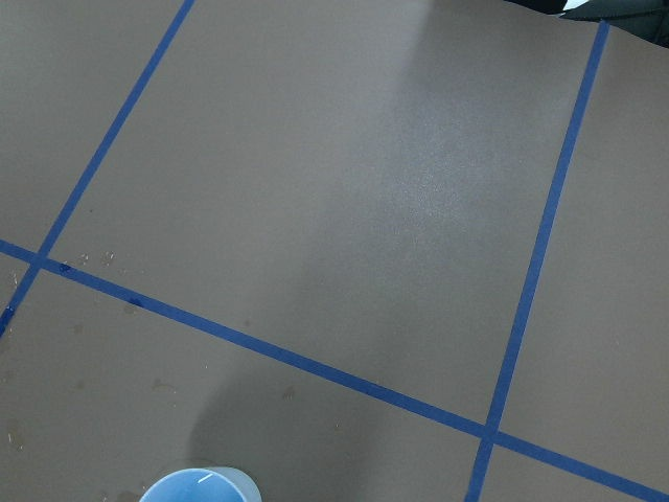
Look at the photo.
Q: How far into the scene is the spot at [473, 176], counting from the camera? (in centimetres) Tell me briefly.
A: Close to 42.6 centimeters.
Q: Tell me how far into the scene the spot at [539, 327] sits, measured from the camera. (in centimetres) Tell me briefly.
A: Looks like 38.9 centimeters.
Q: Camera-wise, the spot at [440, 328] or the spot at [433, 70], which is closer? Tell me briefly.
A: Closer: the spot at [440, 328]
